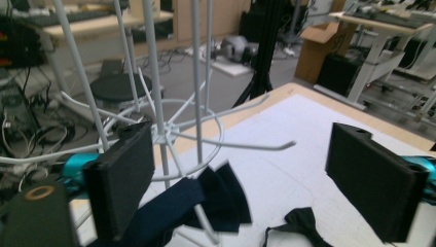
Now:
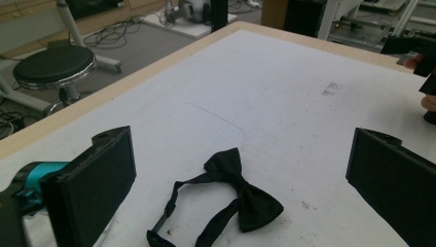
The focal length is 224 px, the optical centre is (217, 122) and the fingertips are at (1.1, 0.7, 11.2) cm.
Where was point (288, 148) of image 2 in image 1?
[349, 215]
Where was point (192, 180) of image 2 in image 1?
[278, 228]
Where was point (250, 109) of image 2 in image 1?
[314, 173]
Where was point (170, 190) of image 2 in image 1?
[260, 233]
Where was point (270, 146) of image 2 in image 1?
[334, 210]
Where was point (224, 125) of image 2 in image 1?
[295, 183]
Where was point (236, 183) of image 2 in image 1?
[314, 237]
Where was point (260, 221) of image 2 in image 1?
out of view
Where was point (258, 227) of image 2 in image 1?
out of view
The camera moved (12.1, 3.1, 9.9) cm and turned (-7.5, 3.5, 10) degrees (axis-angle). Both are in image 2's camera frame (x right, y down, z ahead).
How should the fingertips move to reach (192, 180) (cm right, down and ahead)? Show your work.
In image 1: (278, 228)
Lens distortion: small
Without the rotation = (278, 228) rotated by (7.5, -3.5, -10) degrees = (275, 183)
Parallax in x = 275 - 192 = 83 px
Pixels from centre = 275 - 217 = 58 px
Depth = (focal length * move right - pixels from centre * move ahead) / parallax = (224 * 12.1 - 58 * 9.9) / 83 = (2710.4 - 574.2) / 83 = 2136.2 / 83 = 25.7 cm
Right of the camera = (x - centre x) * depth / focal length = (192 - 217) * 25.7 / 224 = -2.9 cm
Down from the camera = (y - centre y) * depth / focal length = (180 - 122) * 25.7 / 224 = 6.7 cm
Offset = (right, down, depth) - fingertips = (-2.9, 6.7, 25.7) - (1.1, 0.7, 11.2) = (-4.0, 6.0, 14.5) cm
Would closing now pinch that exact spot? no
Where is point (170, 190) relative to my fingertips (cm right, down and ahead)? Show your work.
In image 1: (260, 233)
Lens distortion: small
Without the rotation = (260, 233) rotated by (7.5, -3.5, -10) degrees = (259, 190)
Parallax in x = 259 - 170 = 89 px
Pixels from centre = 259 - 217 = 42 px
Depth = (focal length * move right - pixels from centre * move ahead) / parallax = (224 * 12.1 - 42 * 9.9) / 89 = (2710.4 - 415.8) / 89 = 2294.6 / 89 = 25.8 cm
Right of the camera = (x - centre x) * depth / focal length = (170 - 217) * 25.8 / 224 = -5.4 cm
Down from the camera = (y - centre y) * depth / focal length = (190 - 122) * 25.8 / 224 = 7.8 cm
Offset = (right, down, depth) - fingertips = (-5.4, 7.8, 25.8) - (1.1, 0.7, 11.2) = (-6.5, 7.1, 14.6) cm
Would closing now pinch that exact spot? no
